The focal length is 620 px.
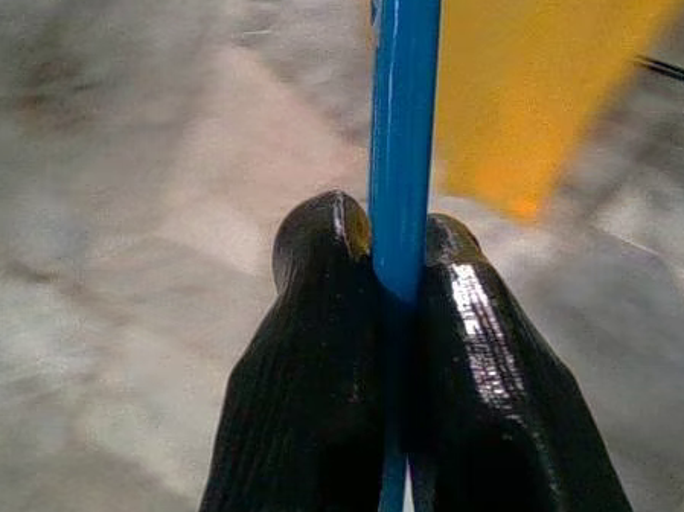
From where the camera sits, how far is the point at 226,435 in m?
0.061

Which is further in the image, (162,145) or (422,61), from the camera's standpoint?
(162,145)

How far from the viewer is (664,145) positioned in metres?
1.036

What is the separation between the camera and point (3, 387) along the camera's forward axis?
787 mm

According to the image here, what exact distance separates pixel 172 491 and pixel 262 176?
1.461ft

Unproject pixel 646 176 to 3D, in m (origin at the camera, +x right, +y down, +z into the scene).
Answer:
(0.486, -0.128, 0.998)

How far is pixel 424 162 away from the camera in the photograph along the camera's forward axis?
72mm

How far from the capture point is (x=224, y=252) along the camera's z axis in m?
0.865

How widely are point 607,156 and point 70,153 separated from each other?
84.3 cm

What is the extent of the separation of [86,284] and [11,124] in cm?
30.9

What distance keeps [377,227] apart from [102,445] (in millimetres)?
793

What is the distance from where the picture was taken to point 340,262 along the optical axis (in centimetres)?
7.3

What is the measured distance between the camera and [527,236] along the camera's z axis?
0.921 m

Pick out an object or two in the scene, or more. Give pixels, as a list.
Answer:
- yellow shirt (572,5)
- blue hanger (407,66)

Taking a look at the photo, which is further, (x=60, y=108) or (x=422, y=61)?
(x=60, y=108)

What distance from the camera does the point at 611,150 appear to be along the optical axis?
1.019 metres

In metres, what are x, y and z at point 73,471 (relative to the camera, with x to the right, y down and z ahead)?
(-0.325, 0.261, 0.758)

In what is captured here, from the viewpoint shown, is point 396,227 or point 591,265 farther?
point 591,265
